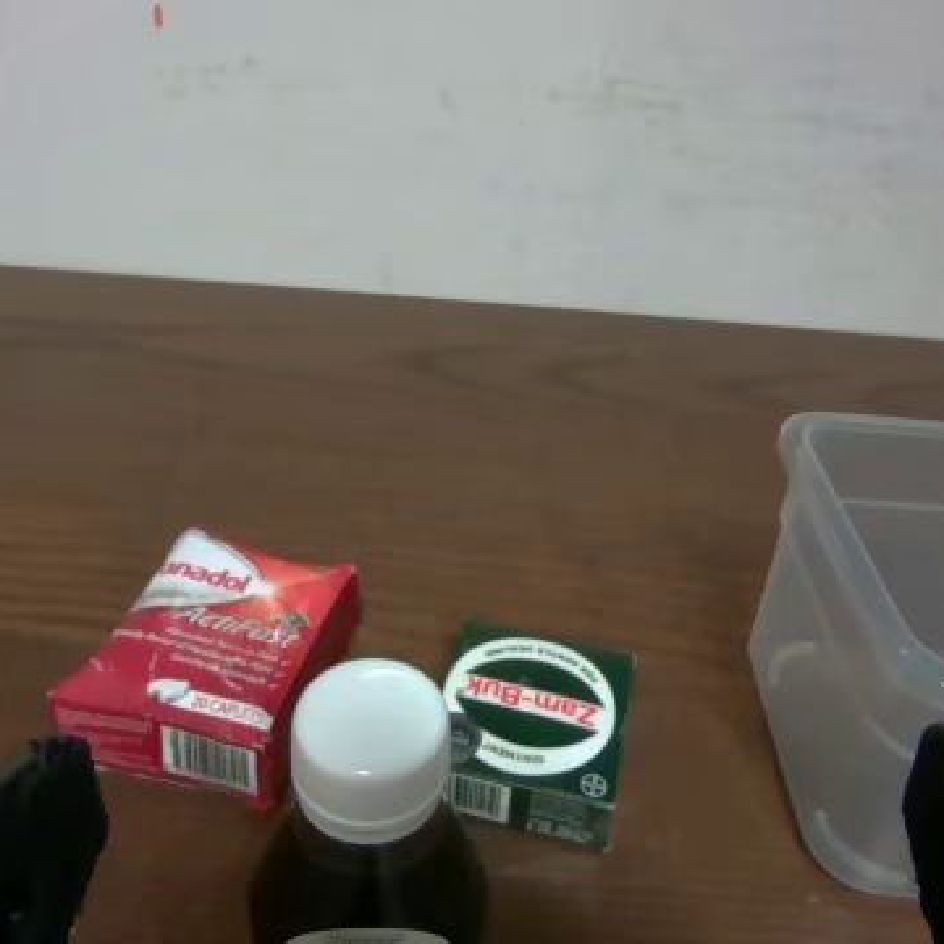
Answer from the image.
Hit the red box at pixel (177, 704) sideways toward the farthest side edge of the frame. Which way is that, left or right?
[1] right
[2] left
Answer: [1]
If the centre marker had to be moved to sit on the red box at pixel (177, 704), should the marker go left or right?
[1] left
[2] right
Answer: [1]
